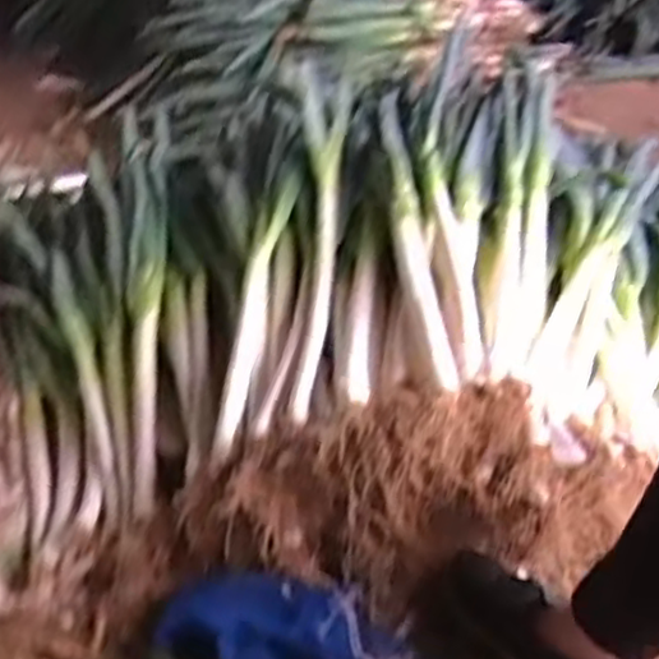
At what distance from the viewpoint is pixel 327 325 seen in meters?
1.116

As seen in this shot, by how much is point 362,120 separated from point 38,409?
2.134 feet

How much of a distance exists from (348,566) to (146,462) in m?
0.321

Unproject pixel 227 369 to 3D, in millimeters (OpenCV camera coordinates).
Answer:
(-128, 52, 1129)

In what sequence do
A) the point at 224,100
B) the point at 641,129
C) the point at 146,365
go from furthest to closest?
the point at 641,129, the point at 224,100, the point at 146,365

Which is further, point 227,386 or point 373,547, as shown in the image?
point 227,386

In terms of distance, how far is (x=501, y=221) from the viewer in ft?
3.745

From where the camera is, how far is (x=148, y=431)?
115.8 centimetres

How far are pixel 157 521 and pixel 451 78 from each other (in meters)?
1.120

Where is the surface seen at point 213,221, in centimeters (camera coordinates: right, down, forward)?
(-16.6, -15.4, 130.8)

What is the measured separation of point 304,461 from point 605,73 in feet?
4.811

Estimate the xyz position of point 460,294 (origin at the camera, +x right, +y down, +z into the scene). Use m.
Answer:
(0.158, -0.042, 1.058)

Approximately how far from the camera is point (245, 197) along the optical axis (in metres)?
1.309

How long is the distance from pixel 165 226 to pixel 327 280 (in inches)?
12.74

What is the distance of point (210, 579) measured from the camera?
951 mm

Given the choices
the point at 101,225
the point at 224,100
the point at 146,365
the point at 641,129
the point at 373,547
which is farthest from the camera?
the point at 641,129

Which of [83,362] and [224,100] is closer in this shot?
[83,362]

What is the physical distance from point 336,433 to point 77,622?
38.6 centimetres

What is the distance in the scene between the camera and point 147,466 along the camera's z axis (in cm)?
112.9

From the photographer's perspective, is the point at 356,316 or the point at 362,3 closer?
the point at 356,316

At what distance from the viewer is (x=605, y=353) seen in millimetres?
1075

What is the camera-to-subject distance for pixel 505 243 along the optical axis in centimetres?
112.1

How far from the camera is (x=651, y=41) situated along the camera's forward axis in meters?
2.231
